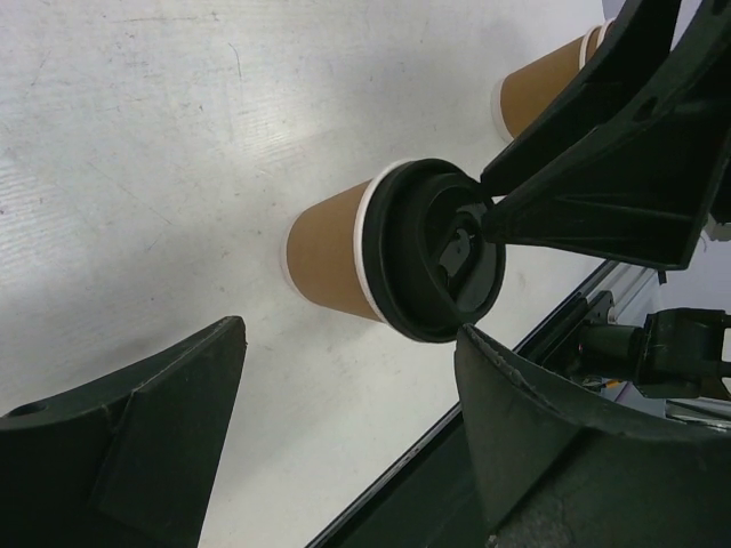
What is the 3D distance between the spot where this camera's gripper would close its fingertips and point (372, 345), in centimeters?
17.4

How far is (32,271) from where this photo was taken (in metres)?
0.193

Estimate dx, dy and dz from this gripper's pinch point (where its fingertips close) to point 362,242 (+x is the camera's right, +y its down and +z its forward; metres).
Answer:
(0.005, -0.033, 0.043)

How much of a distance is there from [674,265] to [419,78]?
251 mm

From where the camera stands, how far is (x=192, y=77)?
23.8cm

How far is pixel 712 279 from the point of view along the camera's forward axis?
673 millimetres

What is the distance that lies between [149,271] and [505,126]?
0.336 m

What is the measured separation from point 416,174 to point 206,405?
0.133 m

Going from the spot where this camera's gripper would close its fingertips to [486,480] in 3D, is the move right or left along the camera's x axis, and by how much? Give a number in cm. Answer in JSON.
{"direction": "right", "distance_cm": 3.5}

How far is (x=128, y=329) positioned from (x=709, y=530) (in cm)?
22.9

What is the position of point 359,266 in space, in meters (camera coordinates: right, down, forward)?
(-0.002, -0.005, 0.194)

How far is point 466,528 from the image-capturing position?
387mm

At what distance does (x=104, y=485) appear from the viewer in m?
0.071

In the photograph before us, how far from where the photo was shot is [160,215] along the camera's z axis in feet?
0.747

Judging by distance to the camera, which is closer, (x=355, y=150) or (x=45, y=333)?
(x=45, y=333)

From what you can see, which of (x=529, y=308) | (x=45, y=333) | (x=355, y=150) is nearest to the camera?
(x=45, y=333)

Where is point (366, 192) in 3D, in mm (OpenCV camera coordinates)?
(1, -39, 201)

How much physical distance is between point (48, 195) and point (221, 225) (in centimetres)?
8.0

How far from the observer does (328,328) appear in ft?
0.968

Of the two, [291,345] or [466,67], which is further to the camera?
[466,67]

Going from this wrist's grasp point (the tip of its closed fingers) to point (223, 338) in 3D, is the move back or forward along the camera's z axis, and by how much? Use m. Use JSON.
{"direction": "back", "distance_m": 0.022}

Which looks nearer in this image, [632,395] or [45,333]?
[45,333]

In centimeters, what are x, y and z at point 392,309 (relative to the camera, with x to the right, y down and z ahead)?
(1.2, 1.3, 19.2)

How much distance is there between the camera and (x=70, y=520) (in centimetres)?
6.6

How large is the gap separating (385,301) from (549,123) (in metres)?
0.114

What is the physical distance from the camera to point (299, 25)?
0.925 feet

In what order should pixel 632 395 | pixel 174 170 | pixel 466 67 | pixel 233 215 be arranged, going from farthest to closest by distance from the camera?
pixel 632 395, pixel 466 67, pixel 233 215, pixel 174 170
